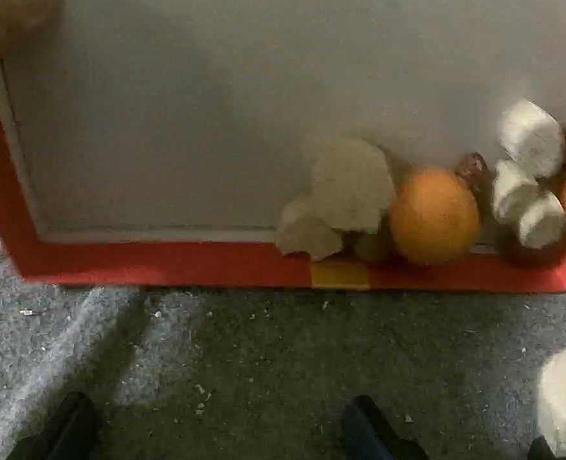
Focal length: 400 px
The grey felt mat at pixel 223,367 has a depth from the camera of 12.0 centimeters.
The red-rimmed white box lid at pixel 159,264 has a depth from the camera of 13.7 centimeters.
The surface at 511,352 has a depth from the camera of 14.1 centimeters.
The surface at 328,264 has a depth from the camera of 14.9 centimeters.
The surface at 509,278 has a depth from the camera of 16.3 centimeters.
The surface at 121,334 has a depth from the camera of 12.2 centimeters.
